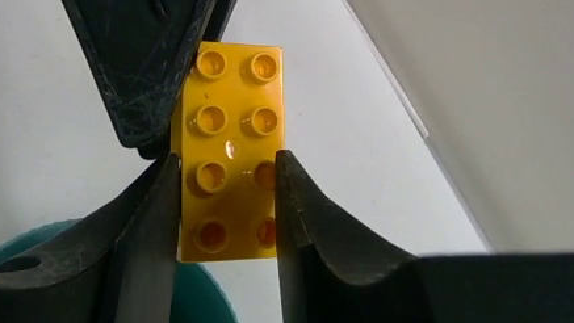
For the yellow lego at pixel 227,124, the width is 1.1 inches.
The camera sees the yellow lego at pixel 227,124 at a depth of 5.8 inches.
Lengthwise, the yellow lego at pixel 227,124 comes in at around 2.4 inches.
